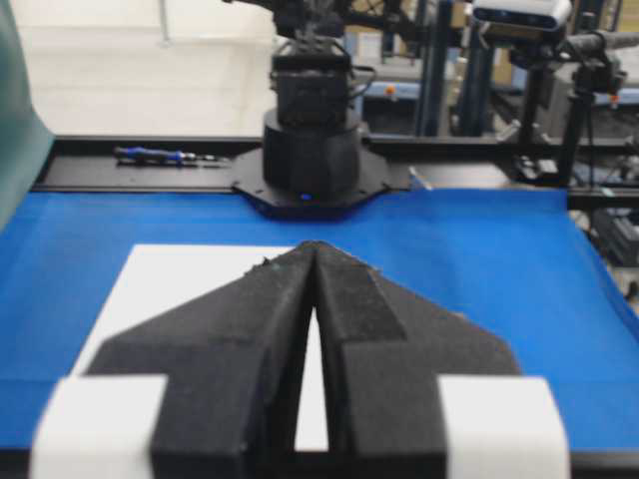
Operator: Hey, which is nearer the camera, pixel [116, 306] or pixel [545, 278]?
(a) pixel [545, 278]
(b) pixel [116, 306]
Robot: b
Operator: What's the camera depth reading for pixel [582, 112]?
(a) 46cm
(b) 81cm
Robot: b
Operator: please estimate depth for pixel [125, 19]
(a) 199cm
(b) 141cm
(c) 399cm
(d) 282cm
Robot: c
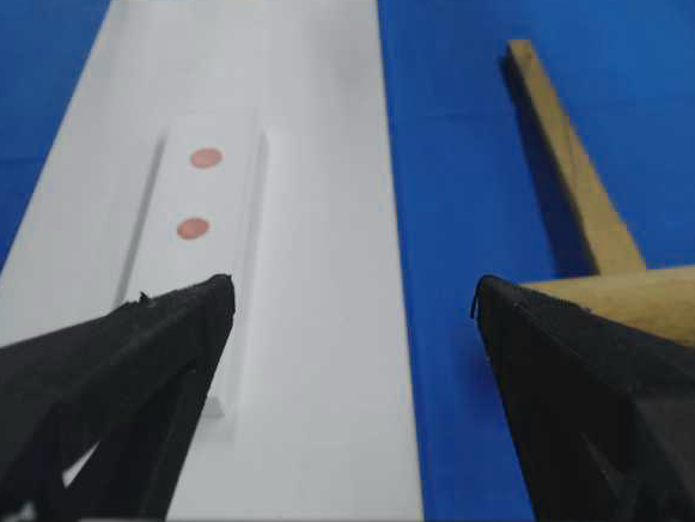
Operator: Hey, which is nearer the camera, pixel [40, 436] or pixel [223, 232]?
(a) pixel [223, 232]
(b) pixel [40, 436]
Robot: b
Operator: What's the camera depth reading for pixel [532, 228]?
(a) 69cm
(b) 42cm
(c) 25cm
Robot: b
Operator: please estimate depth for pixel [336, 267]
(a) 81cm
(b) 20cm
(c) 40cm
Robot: c
